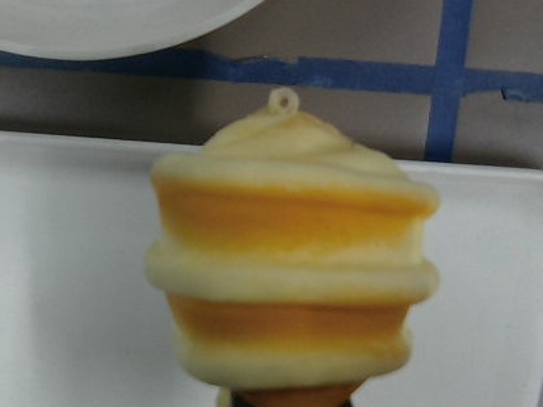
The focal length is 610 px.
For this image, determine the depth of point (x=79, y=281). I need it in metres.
0.224 m.
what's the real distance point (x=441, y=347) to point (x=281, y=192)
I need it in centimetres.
13.5 cm.
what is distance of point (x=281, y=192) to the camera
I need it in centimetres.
13.0 cm.
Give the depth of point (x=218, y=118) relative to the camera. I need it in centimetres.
21.0 cm.
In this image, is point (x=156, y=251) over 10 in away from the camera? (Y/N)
N.
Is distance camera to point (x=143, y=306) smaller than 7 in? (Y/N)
N.
